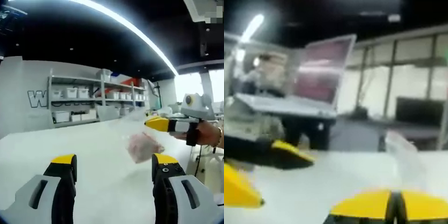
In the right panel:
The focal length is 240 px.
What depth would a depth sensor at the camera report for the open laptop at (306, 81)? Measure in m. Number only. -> 0.92
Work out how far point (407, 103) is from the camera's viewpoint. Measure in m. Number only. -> 3.39
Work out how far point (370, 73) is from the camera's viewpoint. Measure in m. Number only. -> 5.11
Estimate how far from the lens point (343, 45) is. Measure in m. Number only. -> 0.76
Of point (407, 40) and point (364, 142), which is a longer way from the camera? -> point (407, 40)
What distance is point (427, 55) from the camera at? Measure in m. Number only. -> 4.00
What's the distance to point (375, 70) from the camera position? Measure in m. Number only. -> 4.98
